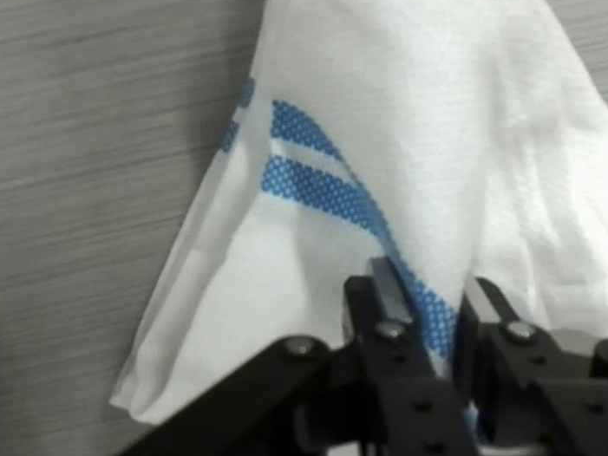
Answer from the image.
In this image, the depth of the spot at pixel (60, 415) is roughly 208 mm.
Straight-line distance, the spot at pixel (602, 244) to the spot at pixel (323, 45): 94 mm.
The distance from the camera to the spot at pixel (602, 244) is 176 mm.
